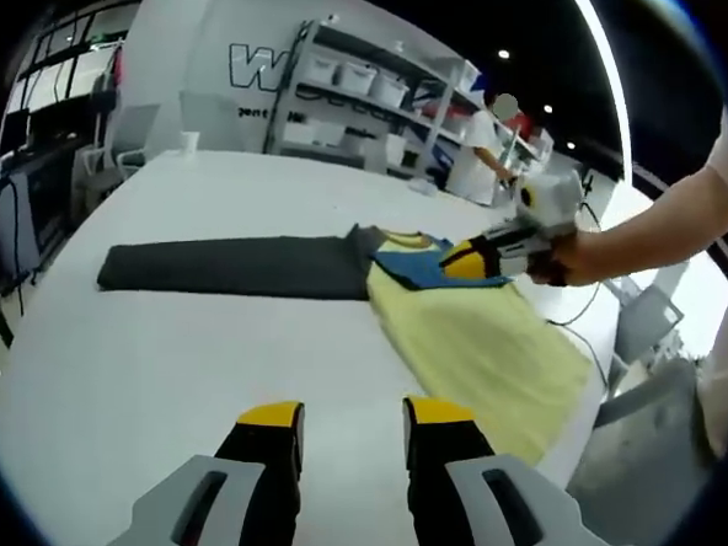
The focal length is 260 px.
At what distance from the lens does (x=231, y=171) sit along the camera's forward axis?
1.905ft

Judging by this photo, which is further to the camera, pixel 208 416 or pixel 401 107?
pixel 401 107

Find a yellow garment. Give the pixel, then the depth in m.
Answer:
(485, 349), 0.275 m

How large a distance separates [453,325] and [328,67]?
2218mm

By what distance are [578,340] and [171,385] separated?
0.632 m

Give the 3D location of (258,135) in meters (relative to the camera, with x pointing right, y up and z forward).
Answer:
(-1.021, 1.351, 2.157)

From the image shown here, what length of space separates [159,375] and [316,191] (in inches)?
21.51

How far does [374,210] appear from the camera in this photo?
1.974 feet

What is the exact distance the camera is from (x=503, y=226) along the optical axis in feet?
0.994

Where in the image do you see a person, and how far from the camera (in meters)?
(485, 140), 1.417 meters

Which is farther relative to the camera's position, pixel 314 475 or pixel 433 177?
pixel 433 177

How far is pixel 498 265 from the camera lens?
0.865 ft

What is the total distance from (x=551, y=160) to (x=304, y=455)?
244.10 inches

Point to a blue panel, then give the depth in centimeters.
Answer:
[423, 265], 40.8 centimeters

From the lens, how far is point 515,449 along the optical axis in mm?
162

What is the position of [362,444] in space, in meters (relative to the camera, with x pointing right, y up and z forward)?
(-0.001, -0.114, 0.146)

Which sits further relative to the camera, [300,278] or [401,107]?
[401,107]

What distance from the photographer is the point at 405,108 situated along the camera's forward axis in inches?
101.87

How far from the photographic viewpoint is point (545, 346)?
32.4 cm

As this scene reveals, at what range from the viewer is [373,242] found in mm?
418

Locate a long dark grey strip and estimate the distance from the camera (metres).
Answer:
[233, 267], 0.259 metres

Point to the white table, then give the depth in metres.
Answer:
(171, 368), 0.140 metres
